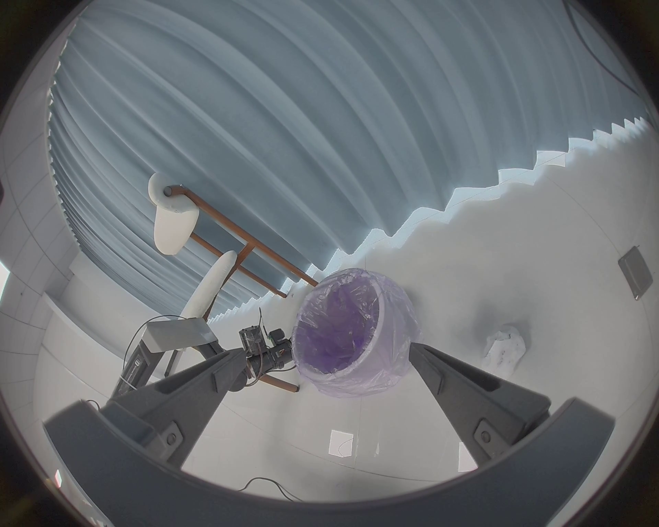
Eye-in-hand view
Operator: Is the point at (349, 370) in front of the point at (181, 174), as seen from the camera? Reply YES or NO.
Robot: YES
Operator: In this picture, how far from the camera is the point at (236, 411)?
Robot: 69.4 cm
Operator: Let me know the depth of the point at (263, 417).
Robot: 57.4 cm
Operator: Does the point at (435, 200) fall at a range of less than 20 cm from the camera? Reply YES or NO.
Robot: NO
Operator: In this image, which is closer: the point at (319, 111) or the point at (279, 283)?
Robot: the point at (319, 111)
